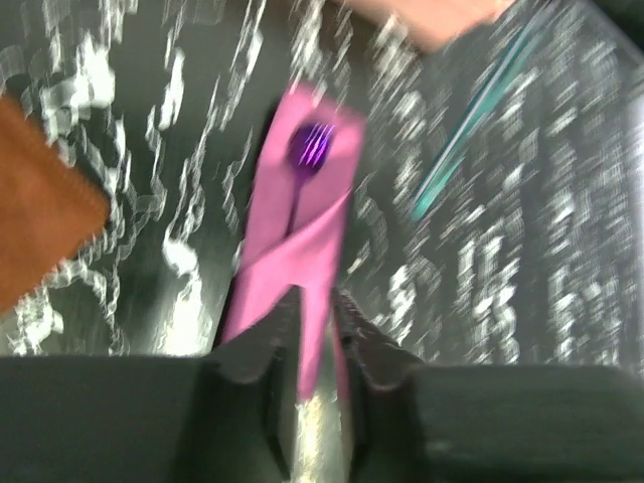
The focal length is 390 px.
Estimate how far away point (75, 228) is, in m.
0.232
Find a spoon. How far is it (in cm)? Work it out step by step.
Location: (309, 146)
Opposite edges: (289, 234), (315, 123)
Size in the image = sqrt((315 - 289)^2 + (234 - 123)^2) = 114 px
Real size: about 9.5 cm
Depth = focal length * real size / size in the image = 390 * 9.5 / 114 = 32.5 cm
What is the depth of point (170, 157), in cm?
29.1
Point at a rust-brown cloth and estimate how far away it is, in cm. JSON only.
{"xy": [52, 210], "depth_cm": 22.6}
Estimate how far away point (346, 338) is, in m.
0.094
